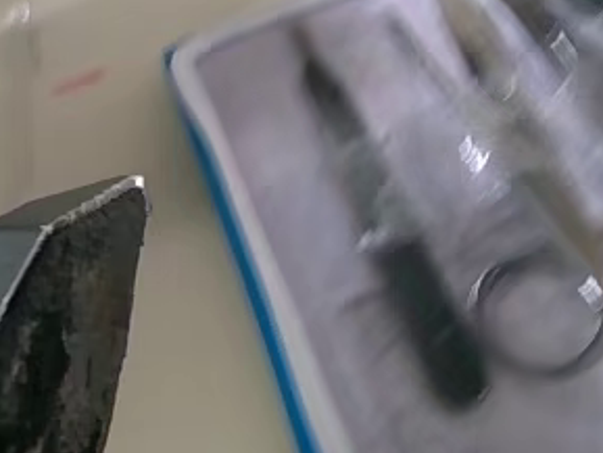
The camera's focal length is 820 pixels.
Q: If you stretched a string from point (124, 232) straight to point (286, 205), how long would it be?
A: My estimate is 4.2 inches.
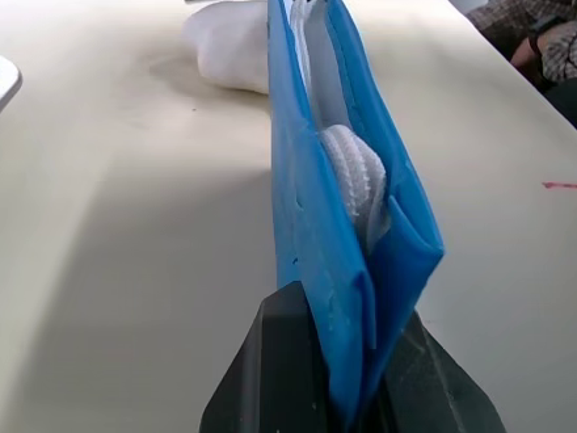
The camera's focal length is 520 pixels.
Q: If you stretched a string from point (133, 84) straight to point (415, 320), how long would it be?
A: My estimate is 10.7 inches.
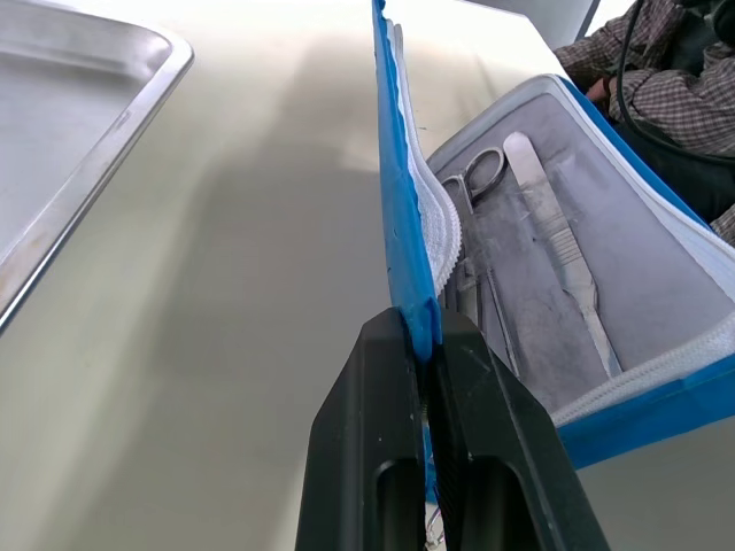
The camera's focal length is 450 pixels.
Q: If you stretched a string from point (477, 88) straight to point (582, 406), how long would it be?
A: My estimate is 13.6 inches.
